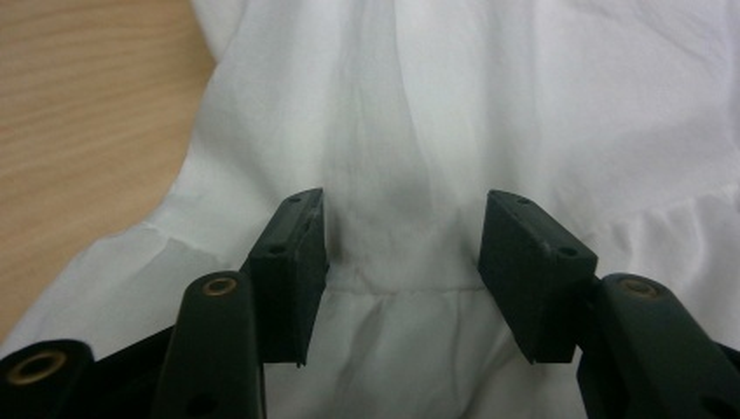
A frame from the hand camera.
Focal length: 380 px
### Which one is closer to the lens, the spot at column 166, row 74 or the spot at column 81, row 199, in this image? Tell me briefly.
The spot at column 81, row 199, by the look of it.

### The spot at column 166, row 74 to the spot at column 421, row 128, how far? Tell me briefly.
Approximately 9.8 cm.

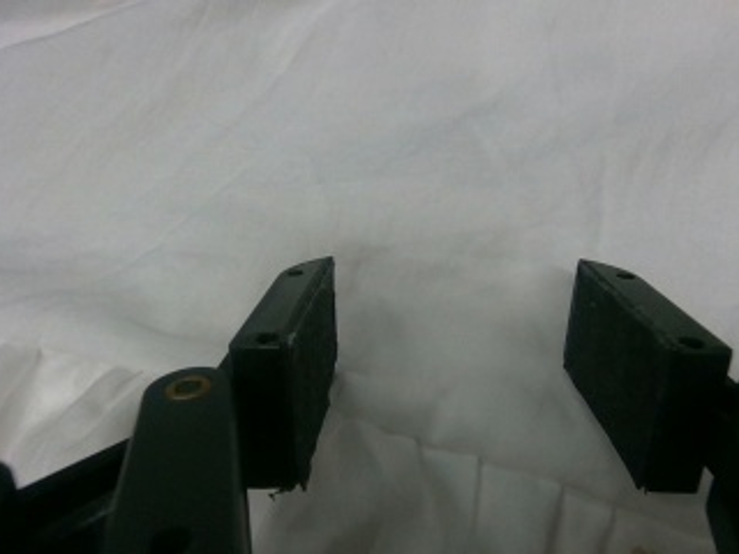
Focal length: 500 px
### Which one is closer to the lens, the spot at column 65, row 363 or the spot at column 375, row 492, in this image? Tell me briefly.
The spot at column 375, row 492, by the look of it.

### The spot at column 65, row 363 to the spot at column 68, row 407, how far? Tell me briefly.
Approximately 2.2 cm.

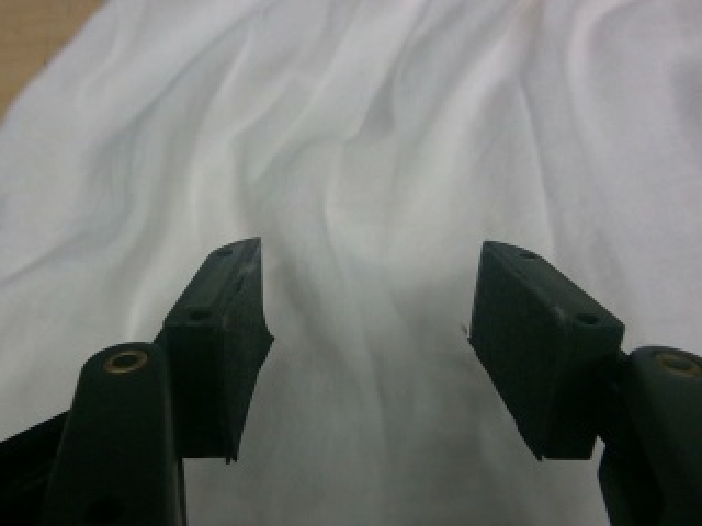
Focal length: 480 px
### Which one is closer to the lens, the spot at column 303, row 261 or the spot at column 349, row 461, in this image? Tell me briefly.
The spot at column 349, row 461, by the look of it.

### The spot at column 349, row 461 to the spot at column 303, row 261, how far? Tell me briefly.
Approximately 5.3 cm.

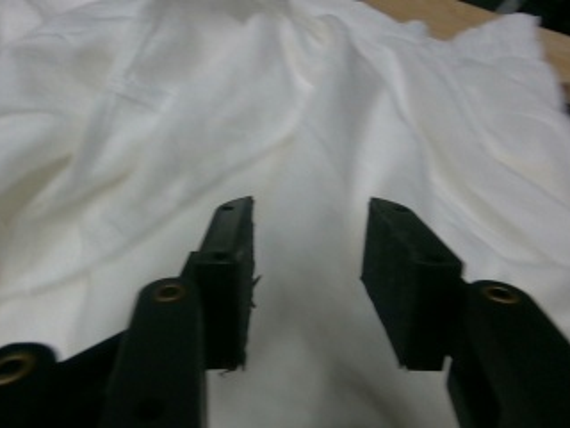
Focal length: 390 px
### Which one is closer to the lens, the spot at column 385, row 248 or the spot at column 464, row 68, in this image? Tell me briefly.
The spot at column 385, row 248, by the look of it.

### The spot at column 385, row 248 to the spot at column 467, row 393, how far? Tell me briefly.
Approximately 3.4 cm.

